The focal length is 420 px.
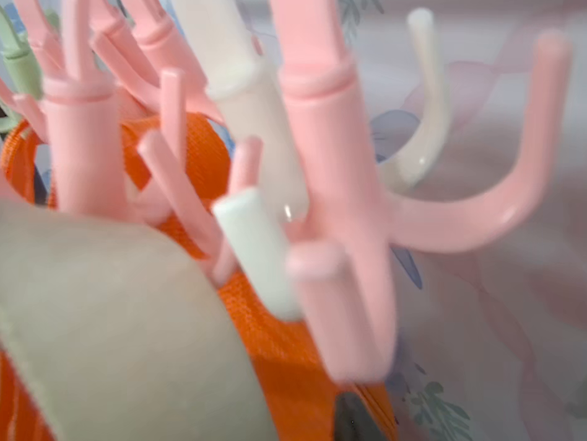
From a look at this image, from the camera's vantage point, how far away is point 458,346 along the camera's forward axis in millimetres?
390

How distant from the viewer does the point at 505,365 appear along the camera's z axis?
0.362 m

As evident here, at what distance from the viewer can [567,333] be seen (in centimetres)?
31.1

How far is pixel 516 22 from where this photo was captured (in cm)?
24.8

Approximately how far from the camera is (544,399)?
0.347 m

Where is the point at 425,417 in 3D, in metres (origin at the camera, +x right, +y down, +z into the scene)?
(0.132, 0.187, 0.464)

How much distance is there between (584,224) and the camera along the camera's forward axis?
27.3 cm

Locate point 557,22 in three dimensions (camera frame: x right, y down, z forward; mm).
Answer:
(145, -104, 235)

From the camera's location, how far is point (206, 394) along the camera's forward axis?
0.207ft

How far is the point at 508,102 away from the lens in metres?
0.272

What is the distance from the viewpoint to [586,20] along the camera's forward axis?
8.92 inches
